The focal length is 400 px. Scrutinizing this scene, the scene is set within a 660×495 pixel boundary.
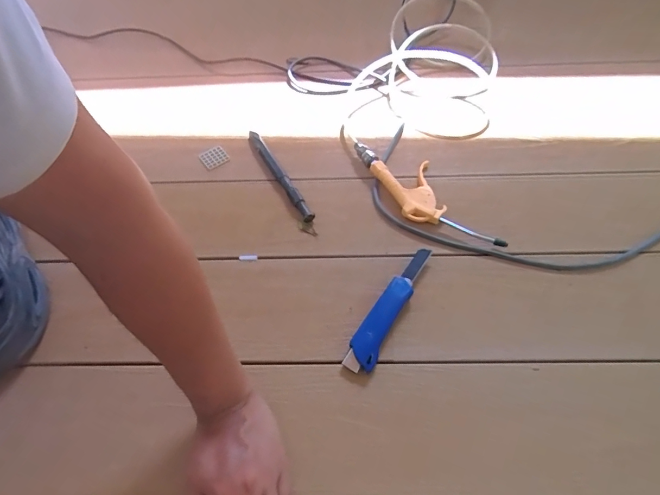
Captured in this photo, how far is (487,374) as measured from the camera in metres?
0.47

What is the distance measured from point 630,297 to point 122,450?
641 mm

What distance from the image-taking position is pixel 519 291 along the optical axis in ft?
1.73

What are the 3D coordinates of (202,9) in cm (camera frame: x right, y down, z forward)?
(-43.6, -81.3, 137.4)

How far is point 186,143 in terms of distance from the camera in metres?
0.70

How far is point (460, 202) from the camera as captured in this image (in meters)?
0.60

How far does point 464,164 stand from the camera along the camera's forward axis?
66.0 centimetres

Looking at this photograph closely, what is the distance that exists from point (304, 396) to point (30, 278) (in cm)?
39.9

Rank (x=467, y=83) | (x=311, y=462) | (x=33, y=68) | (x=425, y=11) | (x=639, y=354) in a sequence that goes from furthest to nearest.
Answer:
1. (x=425, y=11)
2. (x=467, y=83)
3. (x=639, y=354)
4. (x=311, y=462)
5. (x=33, y=68)

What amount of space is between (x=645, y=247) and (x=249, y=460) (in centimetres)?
57.8

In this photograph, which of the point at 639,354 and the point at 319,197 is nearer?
the point at 639,354

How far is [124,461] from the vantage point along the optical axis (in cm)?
43.8

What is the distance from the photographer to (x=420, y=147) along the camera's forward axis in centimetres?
68.5

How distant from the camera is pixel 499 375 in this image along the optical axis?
0.47 metres

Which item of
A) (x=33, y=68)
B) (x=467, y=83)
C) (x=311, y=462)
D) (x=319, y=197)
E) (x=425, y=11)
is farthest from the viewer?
(x=425, y=11)

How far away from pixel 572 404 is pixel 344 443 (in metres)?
0.26

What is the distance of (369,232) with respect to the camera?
59.3 cm

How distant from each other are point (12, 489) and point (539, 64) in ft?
3.48

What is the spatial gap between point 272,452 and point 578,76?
0.86 m

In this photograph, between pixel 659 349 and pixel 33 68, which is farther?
pixel 659 349

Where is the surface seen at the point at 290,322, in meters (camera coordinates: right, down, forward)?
(-0.051, 0.096, 0.520)

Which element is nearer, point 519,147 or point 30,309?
point 30,309

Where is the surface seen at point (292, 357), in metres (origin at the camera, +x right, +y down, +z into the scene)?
(-0.045, 0.135, 0.491)
